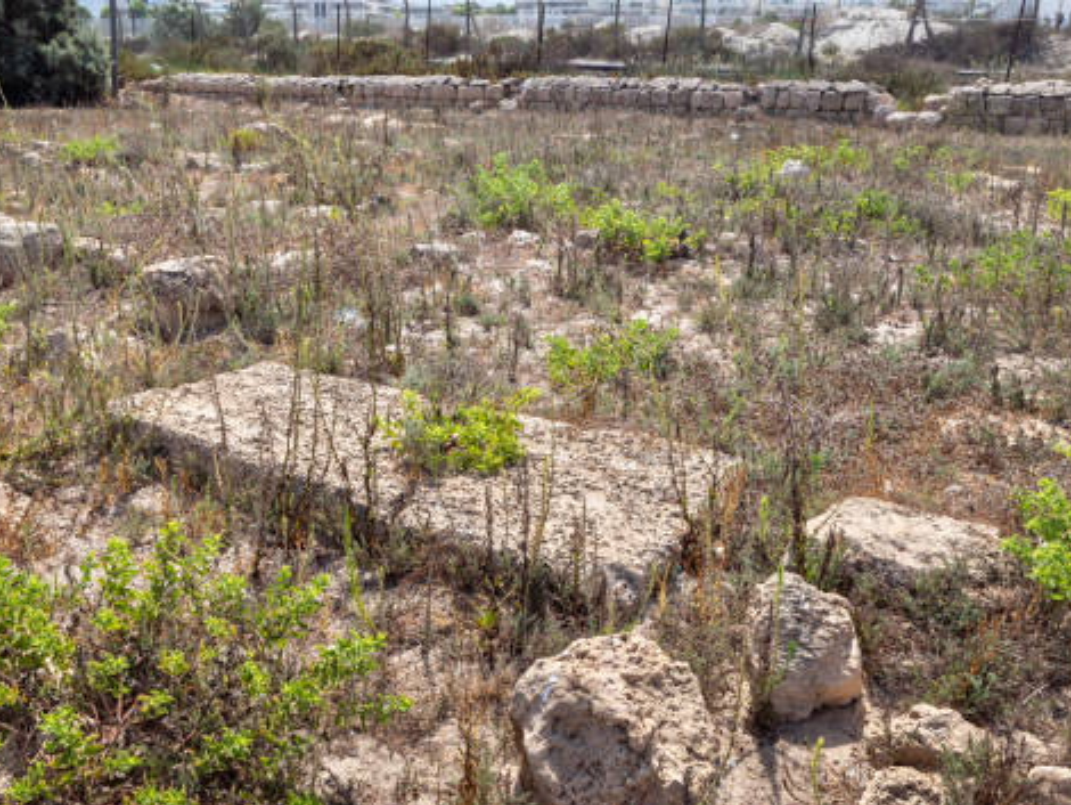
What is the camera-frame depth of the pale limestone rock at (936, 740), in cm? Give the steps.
Edge pixels: (885, 727), (985, 739)
True size parallel to the image plane: about 28.7 cm
Apparent size = sqrt((985 - 885)^2 + (739 - 727)^2) = 101 px
Focal length: about 920 px
Depth = focal length * true size / apparent size = 920 * 28.7 / 101 = 261.4 cm
